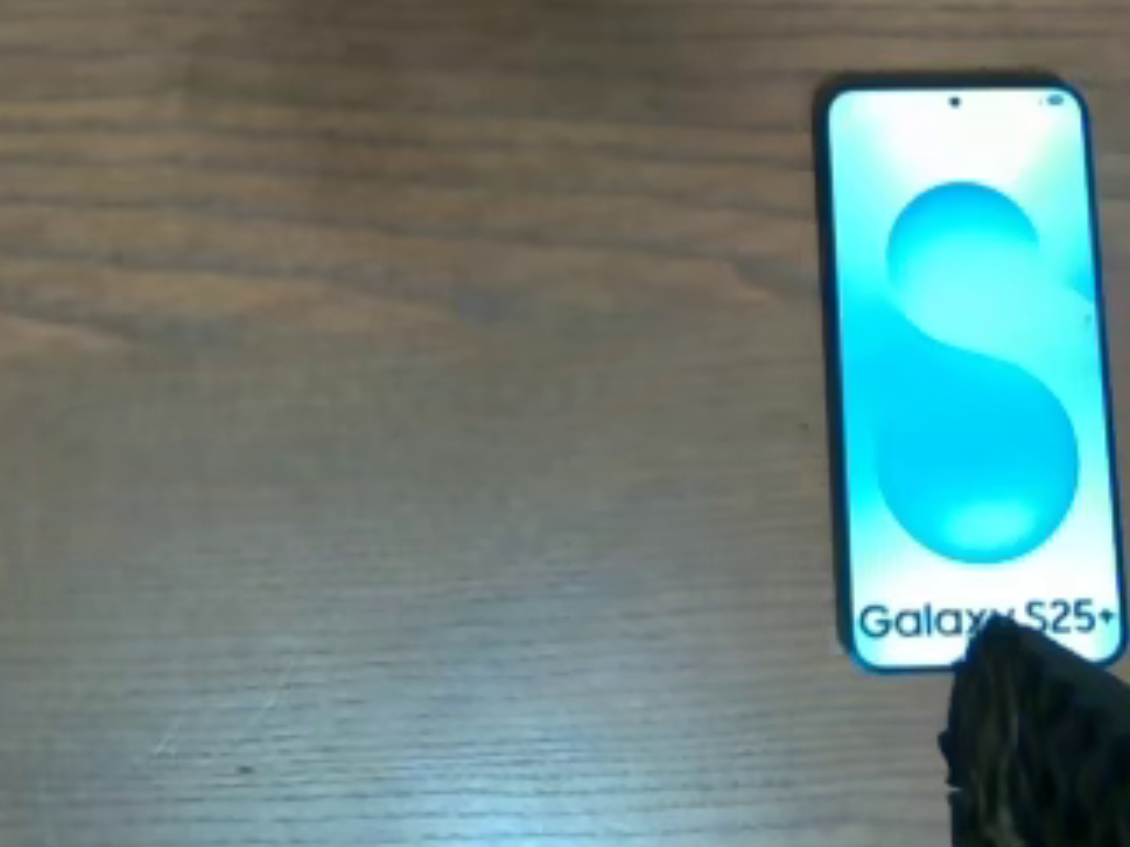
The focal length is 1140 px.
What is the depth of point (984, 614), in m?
0.297
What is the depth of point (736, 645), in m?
0.301
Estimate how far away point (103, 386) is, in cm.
30.3
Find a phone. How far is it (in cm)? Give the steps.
Position in the image: (967, 362)
Endpoints: (830, 377), (1106, 364)
Apparent size = √((1106 - 830)² + (377 - 364)²) = 276 px
Real size ≈ 7.5 cm
Distance from the camera = focal length × real size / apparent size = 1140 × 7.5 / 276 = 31.0 cm
